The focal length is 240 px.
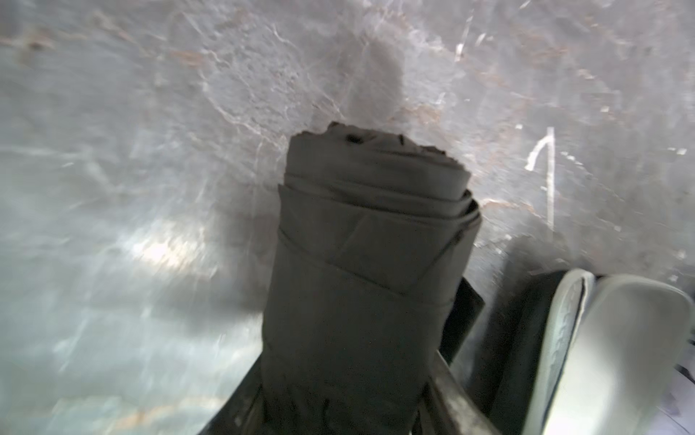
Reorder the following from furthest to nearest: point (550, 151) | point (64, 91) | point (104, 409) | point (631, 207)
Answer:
1. point (631, 207)
2. point (550, 151)
3. point (104, 409)
4. point (64, 91)

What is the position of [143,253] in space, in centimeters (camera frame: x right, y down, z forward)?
(-7.3, 1.5, 8.8)

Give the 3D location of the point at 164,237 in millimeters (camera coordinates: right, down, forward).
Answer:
(-67, 10, 89)

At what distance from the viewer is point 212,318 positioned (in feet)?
0.332

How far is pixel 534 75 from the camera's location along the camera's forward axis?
12.6 cm

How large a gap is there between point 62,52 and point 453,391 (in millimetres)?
142

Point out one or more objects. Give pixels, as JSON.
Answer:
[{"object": "rolled black fabric umbrella", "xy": [372, 210]}]

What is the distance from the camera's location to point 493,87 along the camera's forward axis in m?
0.120

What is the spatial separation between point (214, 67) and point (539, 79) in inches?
6.08

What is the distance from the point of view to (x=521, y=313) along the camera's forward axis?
17.0 centimetres

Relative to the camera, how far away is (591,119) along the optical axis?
14.8 centimetres

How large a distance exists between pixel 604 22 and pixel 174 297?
24.8 centimetres

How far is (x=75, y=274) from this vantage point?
0.083m

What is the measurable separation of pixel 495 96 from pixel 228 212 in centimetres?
13.4

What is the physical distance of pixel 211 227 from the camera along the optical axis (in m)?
0.093

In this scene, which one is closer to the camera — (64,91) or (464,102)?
(64,91)

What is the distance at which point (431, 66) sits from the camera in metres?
0.107

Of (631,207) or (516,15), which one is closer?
(516,15)
